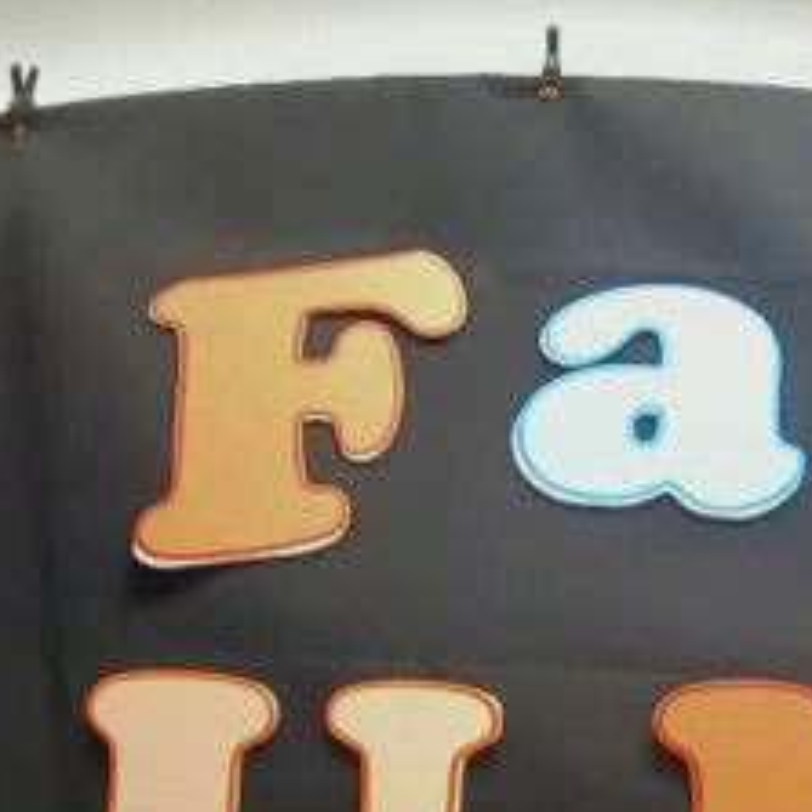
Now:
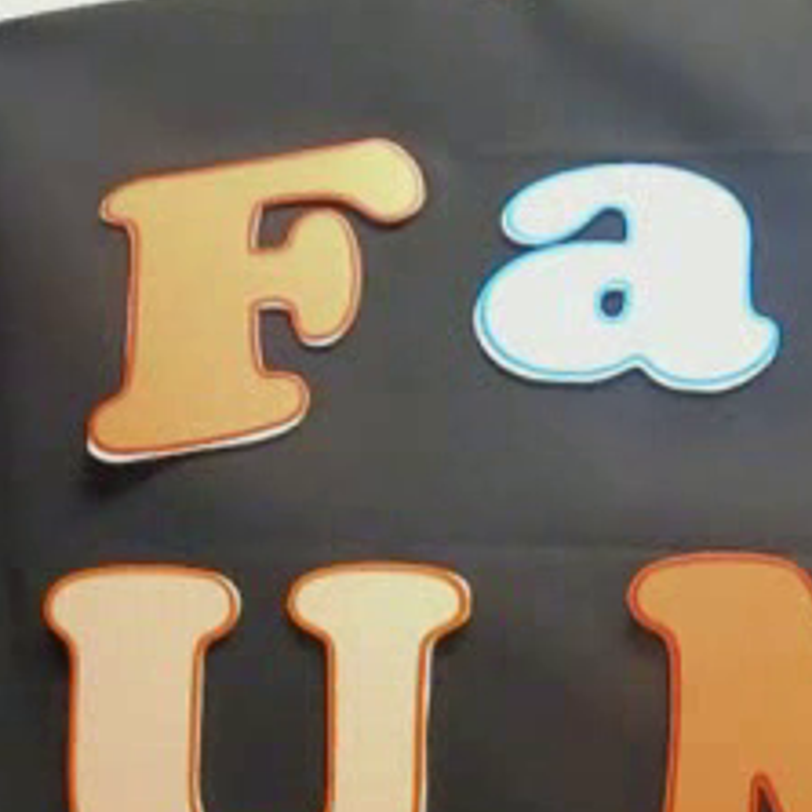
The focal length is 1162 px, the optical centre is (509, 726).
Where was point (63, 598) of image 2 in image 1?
[106, 699]
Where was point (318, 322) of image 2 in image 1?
[361, 436]
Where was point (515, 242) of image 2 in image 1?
[553, 362]
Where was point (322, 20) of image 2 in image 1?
[370, 122]
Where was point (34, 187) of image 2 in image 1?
[84, 279]
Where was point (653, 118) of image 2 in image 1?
[690, 237]
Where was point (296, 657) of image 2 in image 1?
[332, 766]
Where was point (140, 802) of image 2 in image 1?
out of view
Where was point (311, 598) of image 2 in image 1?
[348, 711]
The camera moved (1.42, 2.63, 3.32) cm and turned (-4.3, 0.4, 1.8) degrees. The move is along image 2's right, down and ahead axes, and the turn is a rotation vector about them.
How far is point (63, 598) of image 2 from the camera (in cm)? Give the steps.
Match in image 1: (106, 699)
Lens distortion: too large to triangulate
Depth ≈ 81.6 cm
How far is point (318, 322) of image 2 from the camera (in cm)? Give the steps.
Match in image 1: (361, 436)
Lens distortion: too large to triangulate
Depth ≈ 83.7 cm
